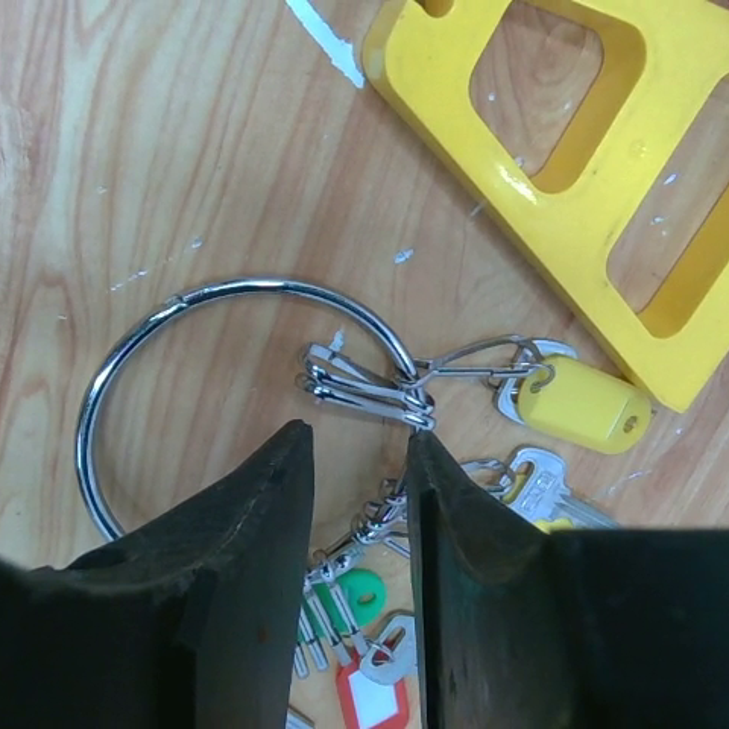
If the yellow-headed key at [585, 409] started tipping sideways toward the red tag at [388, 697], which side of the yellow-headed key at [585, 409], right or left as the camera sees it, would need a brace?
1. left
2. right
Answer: 1.
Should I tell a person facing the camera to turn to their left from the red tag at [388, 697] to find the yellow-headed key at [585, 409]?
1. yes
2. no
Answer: 1.
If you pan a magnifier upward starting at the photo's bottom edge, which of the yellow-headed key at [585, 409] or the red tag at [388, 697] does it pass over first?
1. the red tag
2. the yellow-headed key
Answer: 1.
